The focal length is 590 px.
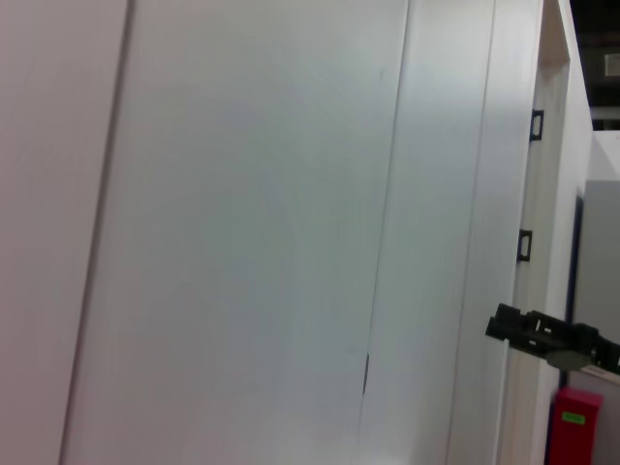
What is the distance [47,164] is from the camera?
0.27 metres

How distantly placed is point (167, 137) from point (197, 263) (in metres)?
0.08

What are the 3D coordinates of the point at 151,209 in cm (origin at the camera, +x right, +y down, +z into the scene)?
(-8.6, -1.4, 33.5)

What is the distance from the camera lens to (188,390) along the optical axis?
1.244 ft

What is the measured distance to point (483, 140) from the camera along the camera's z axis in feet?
3.14

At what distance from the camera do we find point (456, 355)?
93.7 cm

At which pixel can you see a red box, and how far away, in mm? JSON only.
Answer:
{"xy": [573, 426], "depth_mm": 2298}

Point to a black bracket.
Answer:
[542,334]

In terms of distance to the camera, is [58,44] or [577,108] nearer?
[58,44]

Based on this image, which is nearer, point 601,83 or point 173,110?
point 173,110

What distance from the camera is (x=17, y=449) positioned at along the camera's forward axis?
273 millimetres

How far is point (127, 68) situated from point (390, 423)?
21.53 inches

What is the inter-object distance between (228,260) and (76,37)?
17.3cm

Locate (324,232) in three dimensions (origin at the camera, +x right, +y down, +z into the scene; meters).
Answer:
(0.018, -0.002, 0.522)

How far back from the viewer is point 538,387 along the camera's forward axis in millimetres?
1387

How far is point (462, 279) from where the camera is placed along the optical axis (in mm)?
927

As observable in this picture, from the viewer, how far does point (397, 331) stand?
2.324 ft

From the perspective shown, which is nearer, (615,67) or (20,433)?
(20,433)

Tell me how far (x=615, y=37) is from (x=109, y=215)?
394.2cm
